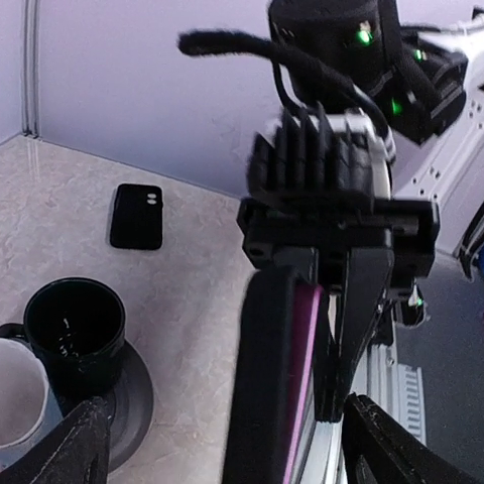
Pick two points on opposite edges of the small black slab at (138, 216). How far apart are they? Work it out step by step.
Actual span ~ 7.9 cm
Edges: (111, 215), (161, 218)
Span in pixels = sqrt((161 - 111)**2 + (218 - 215)**2) = 50 px
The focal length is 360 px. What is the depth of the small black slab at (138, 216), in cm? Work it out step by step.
Depth = focal length * actual span / span in pixels = 360 * 7.9 / 50 = 56.9 cm
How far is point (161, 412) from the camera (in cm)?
32.2
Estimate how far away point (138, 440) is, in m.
0.288
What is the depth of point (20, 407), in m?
0.252
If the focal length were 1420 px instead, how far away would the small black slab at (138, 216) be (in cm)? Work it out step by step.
Depth = focal length * actual span / span in pixels = 1420 * 7.9 / 50 = 224.4 cm
